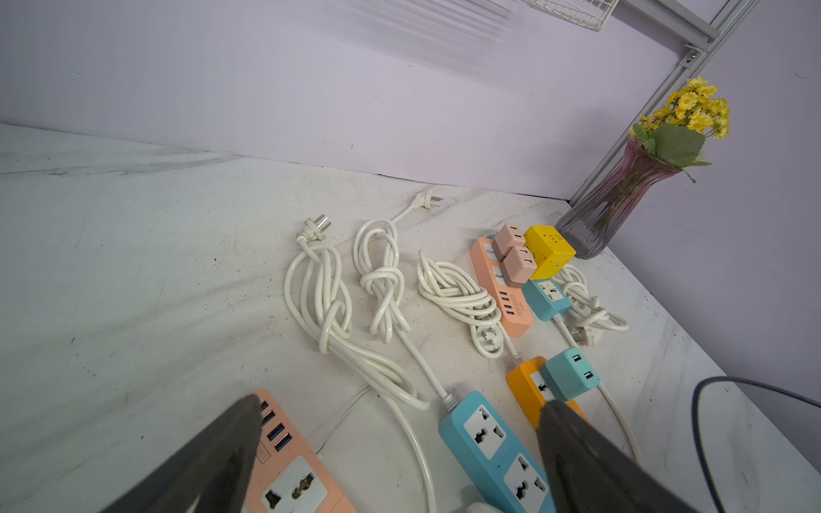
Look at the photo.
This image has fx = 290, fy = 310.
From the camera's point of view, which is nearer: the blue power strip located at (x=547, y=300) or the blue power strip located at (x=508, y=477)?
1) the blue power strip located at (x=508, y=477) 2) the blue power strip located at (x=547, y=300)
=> 1) the blue power strip located at (x=508, y=477)
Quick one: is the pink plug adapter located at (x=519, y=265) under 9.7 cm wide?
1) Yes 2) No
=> 1) Yes
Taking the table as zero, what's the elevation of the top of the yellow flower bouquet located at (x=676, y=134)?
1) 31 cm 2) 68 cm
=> 1) 31 cm
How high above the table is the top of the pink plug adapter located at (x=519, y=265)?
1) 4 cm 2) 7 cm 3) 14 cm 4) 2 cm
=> 2) 7 cm
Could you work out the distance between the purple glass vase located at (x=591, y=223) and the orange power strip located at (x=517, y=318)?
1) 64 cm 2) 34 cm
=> 2) 34 cm
